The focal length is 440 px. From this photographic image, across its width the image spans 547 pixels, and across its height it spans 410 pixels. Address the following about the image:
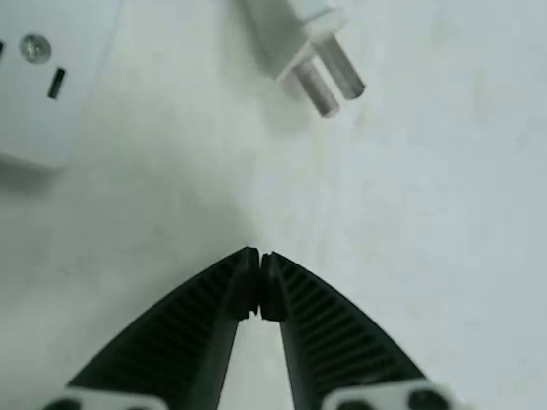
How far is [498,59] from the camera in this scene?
0.135 meters

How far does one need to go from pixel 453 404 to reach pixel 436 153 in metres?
0.083

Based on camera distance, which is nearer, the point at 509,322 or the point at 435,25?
the point at 435,25

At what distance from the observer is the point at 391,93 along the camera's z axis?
132 mm

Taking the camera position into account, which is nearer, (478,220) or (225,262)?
(225,262)

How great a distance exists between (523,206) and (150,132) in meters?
0.122

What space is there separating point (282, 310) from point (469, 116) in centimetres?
8.5

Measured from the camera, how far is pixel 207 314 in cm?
10.2

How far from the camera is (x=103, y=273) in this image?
0.427 ft

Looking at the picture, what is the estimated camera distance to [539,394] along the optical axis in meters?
0.162

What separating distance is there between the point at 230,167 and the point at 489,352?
11.1 centimetres

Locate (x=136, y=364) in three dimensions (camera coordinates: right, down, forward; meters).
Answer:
(-0.026, 0.031, 0.086)

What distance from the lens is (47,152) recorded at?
103mm

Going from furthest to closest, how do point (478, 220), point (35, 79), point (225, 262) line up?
point (478, 220) > point (225, 262) > point (35, 79)

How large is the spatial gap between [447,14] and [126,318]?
13.1 centimetres

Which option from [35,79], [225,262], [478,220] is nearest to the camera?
[35,79]

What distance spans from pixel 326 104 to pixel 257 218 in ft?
0.129

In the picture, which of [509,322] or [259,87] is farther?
[509,322]

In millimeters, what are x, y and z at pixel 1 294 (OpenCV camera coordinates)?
(-76, 25, 127)

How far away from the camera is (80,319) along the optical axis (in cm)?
13.2

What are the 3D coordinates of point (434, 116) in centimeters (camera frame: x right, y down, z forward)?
(4.9, -2.7, 13.6)

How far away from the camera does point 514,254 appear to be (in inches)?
5.85

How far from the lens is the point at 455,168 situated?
14.0cm
